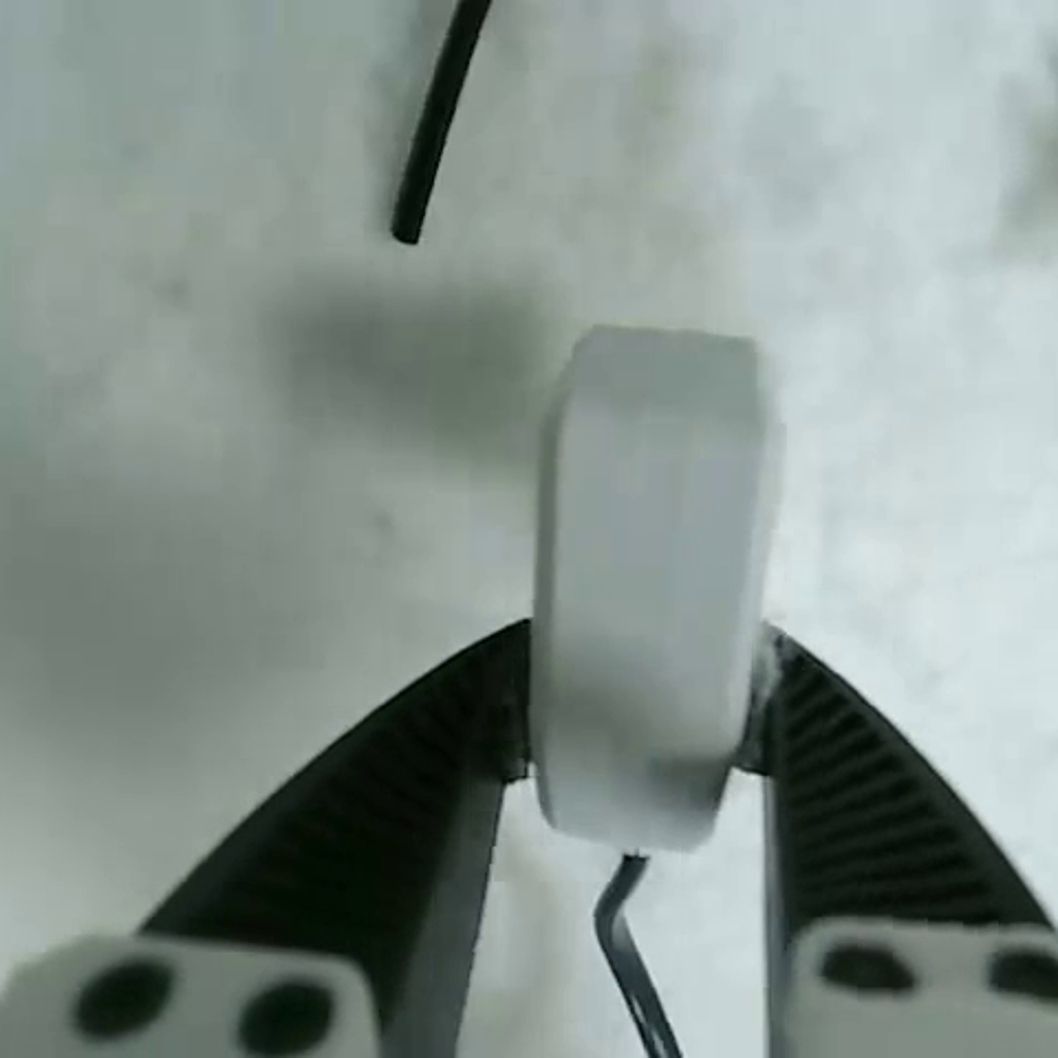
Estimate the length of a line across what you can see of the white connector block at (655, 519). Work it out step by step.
Real size: about 6.1 cm
Endpoints: (645, 852), (662, 332)
Size in pixels = sqrt((662 - 645)^2 + (852 - 332)^2) = 520 px
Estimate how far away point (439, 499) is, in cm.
14.2
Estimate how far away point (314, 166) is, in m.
0.126
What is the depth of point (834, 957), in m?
0.077
